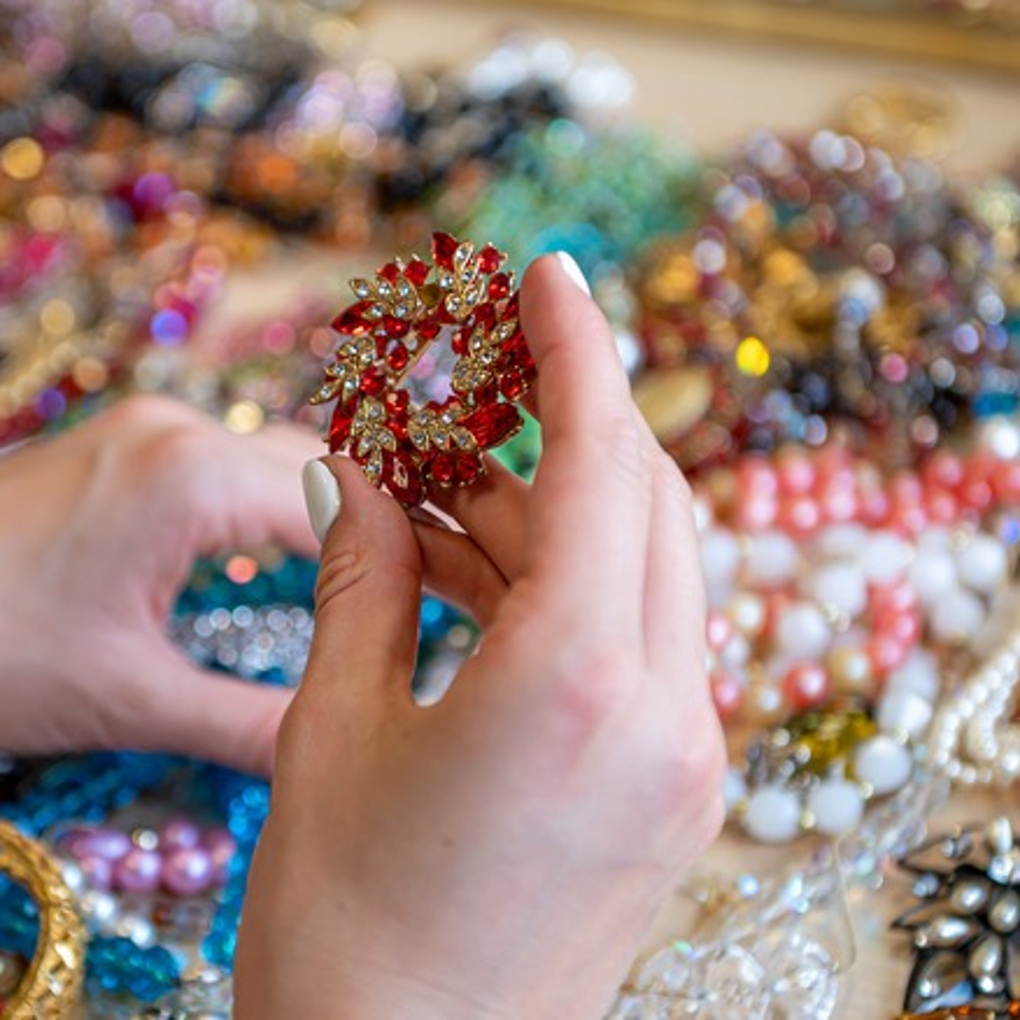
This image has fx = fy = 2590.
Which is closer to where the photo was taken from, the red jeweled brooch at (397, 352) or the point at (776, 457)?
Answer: The red jeweled brooch at (397, 352)
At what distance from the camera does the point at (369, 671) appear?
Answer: Approx. 18 in
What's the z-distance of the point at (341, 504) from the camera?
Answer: Approx. 19 in
